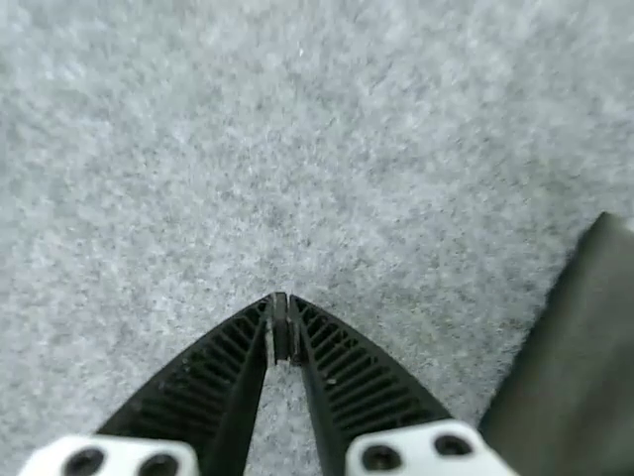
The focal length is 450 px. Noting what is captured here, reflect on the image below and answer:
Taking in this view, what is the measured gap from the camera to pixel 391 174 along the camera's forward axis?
14.5 centimetres

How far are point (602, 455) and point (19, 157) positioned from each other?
197mm

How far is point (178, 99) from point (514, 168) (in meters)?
0.11

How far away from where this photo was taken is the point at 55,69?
0.14 metres

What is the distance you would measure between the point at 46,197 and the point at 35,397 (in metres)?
0.06

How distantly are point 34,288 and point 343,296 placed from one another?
9.6 centimetres

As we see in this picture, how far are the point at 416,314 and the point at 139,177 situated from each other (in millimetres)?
99

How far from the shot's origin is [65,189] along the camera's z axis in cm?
13.9

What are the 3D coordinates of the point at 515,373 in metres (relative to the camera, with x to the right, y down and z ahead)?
(0.068, 0.046, 0.148)

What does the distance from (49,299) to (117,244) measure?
27mm

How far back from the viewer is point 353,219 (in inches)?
5.71

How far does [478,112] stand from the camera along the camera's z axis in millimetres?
146

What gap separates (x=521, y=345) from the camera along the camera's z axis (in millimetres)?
149

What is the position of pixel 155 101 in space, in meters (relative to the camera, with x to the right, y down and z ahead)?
(-0.047, -0.041, 0.140)

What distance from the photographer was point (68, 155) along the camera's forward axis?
0.14m

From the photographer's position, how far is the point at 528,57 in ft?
0.48

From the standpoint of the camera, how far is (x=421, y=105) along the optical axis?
5.70 inches

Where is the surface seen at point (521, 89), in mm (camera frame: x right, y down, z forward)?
(70, -46, 147)
